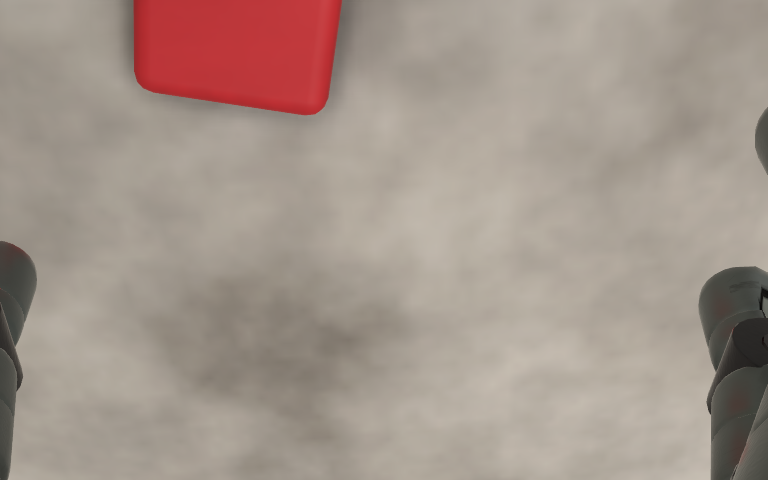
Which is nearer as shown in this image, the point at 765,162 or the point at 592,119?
the point at 765,162

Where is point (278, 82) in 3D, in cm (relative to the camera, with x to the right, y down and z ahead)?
(-4.3, -6.4, 29.3)

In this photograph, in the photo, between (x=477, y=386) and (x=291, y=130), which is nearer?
(x=291, y=130)

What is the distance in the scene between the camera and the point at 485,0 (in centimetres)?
29.5

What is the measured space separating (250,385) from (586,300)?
0.621 ft

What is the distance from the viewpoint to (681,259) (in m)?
0.368

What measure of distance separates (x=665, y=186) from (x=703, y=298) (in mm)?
217

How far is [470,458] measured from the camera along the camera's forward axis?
0.444 metres

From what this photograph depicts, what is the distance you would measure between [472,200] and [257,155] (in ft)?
0.337

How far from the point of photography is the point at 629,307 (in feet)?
1.259

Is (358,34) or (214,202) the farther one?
(214,202)

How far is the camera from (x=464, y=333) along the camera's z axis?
390 mm

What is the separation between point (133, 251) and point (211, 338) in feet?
0.210

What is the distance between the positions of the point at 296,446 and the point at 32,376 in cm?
15.3

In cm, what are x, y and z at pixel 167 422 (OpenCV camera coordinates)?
(-12.5, 10.5, 41.9)

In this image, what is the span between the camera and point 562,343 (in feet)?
1.299

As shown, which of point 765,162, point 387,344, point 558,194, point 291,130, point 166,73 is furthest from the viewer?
point 387,344

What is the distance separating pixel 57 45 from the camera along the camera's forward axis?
0.983 feet

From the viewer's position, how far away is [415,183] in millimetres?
340

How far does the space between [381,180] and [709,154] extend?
0.153 meters

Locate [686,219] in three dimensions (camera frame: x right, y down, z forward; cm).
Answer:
(14.8, -1.0, 35.5)

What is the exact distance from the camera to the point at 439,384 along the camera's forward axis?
40.9 cm

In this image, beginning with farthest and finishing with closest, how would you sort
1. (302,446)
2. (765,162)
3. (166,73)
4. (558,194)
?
(302,446), (558,194), (166,73), (765,162)
